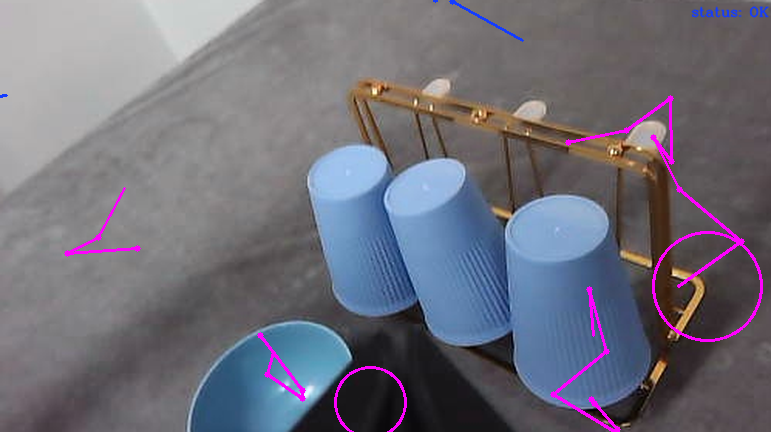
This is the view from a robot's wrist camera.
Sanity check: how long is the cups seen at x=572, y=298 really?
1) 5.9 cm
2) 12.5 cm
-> 2
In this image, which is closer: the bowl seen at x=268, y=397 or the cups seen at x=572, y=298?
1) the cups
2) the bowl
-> 1
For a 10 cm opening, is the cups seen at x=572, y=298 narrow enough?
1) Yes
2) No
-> 1
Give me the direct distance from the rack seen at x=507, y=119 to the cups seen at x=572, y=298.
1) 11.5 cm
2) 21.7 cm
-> 1
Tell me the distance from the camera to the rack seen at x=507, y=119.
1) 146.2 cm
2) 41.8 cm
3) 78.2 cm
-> 2
